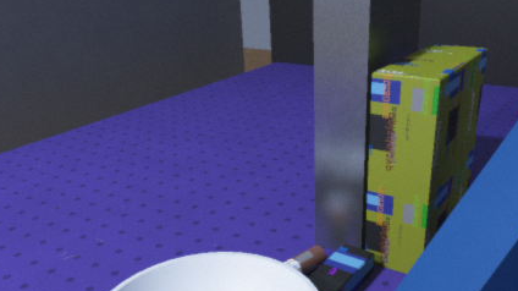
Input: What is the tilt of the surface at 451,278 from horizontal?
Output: around 50 deg
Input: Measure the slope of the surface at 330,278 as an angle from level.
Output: around 0 deg
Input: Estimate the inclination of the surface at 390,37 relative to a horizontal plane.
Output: around 90 deg
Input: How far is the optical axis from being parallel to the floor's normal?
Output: around 70 deg
